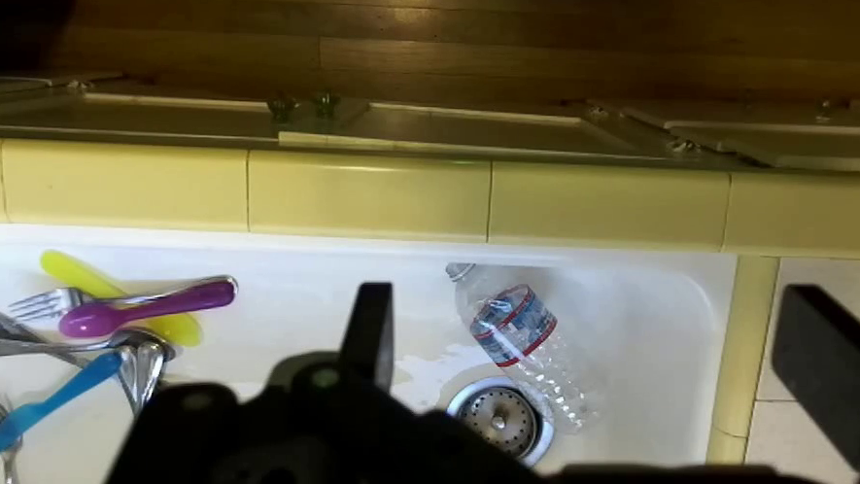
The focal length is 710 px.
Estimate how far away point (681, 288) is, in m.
0.648
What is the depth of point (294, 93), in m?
1.354
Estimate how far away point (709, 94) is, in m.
1.346
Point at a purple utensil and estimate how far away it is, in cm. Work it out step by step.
Position in the image: (93, 320)
Endpoints: (60, 326), (235, 292)
Apparent size = √((235 - 60)² + (326 - 292)²) = 178 px
True size ≈ 16.4 cm
Distance = focal length · true size / apparent size = 710 · 16.4 / 178 = 65.4 cm
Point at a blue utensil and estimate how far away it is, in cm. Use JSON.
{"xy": [24, 417], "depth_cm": 68.9}
